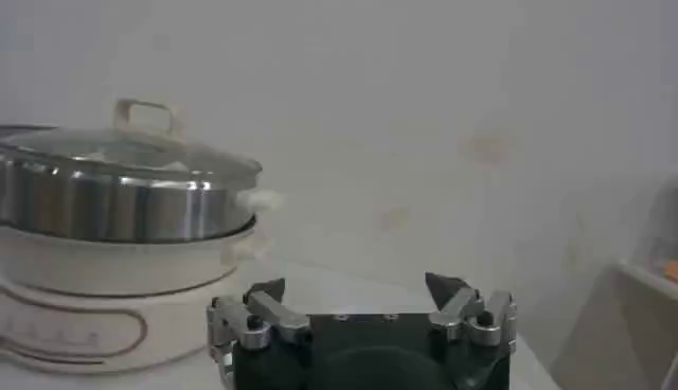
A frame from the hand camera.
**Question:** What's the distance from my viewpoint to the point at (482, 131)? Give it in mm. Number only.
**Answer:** 667

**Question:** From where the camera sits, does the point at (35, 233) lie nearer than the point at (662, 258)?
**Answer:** yes

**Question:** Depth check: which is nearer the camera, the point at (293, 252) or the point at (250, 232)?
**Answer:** point at (250, 232)

